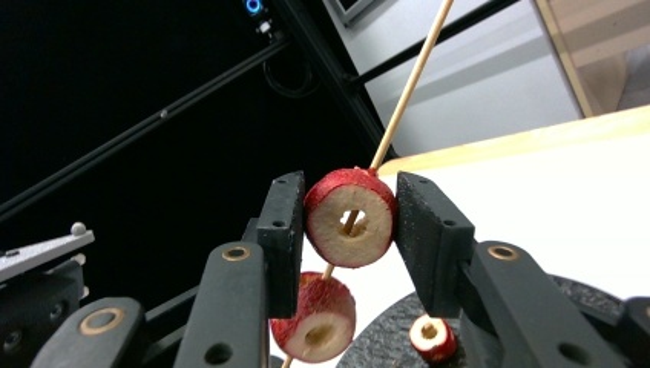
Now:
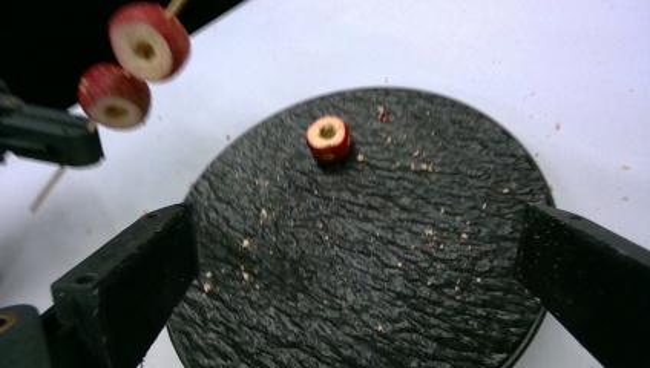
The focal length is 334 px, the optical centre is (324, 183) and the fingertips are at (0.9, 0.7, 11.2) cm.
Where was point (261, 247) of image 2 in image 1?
out of view
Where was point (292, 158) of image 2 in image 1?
[401, 364]
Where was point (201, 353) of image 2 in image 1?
out of view
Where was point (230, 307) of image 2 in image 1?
out of view
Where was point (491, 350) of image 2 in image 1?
out of view
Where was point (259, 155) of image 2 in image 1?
[369, 365]
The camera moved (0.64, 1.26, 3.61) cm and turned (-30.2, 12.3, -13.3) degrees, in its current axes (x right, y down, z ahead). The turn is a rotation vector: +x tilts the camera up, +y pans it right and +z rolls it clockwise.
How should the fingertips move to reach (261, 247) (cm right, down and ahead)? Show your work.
Same point in image 1: out of view, so can't triangulate
Estimated depth ≈ 19.6 cm
Right of the camera = (x − centre x) × depth / focal length = (261 − 324) × 19.6 / 334 = -3.7 cm
Down from the camera = (y − centre y) × depth / focal length = (247 − 183) × 19.6 / 334 = 3.8 cm
Offset = (right, down, depth) − fingertips = (-3.7, 3.8, 19.6) − (0.9, 0.7, 11.2) = (-4.6, 3.1, 8.4) cm
Between the fingers? no
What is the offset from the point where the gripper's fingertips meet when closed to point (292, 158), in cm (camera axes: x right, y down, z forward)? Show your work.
Same point in image 1: (401, 364)
Lens distortion: small, but the shift is too small to rely on once the turn is undone
Estimated depth ≈ 23.5 cm
Right of the camera = (x − centre x) × depth / focal length = (292 − 324) × 23.5 / 334 = -2.3 cm
Down from the camera = (y − centre y) × depth / focal length = (158 − 183) × 23.5 / 334 = -1.8 cm
Offset = (right, down, depth) − fingertips = (-2.3, -1.8, 23.5) − (0.9, 0.7, 11.2) = (-3.2, -2.5, 12.3) cm
Between the fingers? no
